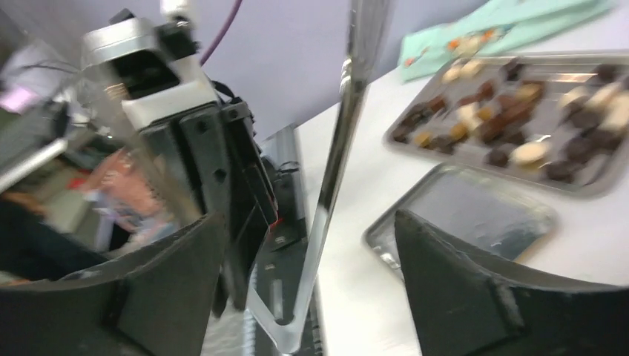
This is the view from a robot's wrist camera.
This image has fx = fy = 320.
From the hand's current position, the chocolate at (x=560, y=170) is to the right.
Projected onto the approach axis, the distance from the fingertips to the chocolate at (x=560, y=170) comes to 0.178 meters.
